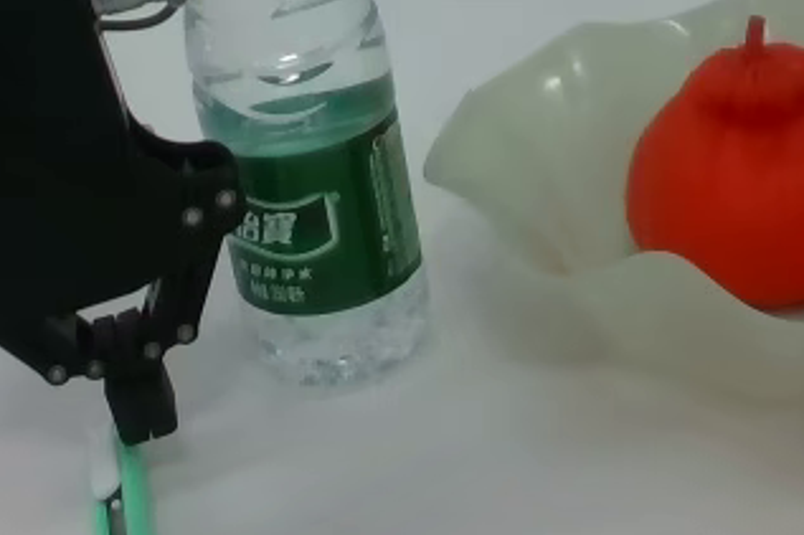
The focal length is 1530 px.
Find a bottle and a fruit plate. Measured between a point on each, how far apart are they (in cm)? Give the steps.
Bottle: at (285, 26), depth ≈ 43.3 cm
Fruit plate: at (538, 145), depth ≈ 53.2 cm
Difference across the image ≈ 9.0 cm
Depth difference = 53.2 − 43.3 = 9.9 cm
Distance = √(difference across the image² + depth difference²) = √(9.0² + 9.9²) = 13.4 cm
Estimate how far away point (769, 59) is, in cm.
47.0
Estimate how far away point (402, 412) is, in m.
0.456
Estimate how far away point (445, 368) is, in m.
0.473
